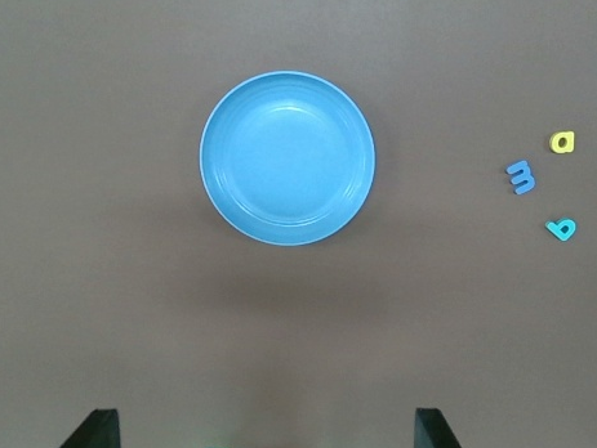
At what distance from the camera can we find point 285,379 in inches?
26.33

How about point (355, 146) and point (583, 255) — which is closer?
point (355, 146)

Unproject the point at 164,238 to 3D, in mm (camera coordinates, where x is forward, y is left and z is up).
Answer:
(622, 166, -18)

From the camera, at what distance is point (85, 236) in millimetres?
624

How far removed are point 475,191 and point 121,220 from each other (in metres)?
0.430

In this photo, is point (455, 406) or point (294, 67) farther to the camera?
point (455, 406)

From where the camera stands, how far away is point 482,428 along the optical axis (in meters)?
0.679

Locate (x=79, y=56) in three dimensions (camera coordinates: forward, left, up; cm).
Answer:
(56.7, 24.9, 19.1)

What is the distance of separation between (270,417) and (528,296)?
0.378m

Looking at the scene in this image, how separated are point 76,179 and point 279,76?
27.6 cm

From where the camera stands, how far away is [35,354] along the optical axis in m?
0.672

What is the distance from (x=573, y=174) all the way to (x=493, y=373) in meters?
0.276

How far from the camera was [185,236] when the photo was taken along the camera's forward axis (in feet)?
2.034

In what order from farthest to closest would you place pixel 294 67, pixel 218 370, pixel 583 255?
pixel 218 370 → pixel 583 255 → pixel 294 67

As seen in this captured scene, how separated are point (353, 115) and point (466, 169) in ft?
0.493

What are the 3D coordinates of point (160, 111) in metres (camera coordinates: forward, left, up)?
(0.580, 0.160, 0.131)

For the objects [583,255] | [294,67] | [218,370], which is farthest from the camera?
[218,370]

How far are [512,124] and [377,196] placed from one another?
0.571 ft

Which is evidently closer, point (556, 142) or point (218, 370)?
point (556, 142)

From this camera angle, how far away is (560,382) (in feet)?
2.154

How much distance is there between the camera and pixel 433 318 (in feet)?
2.093

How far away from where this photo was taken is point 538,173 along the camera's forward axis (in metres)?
0.585

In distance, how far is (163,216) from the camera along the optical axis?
61.4 centimetres
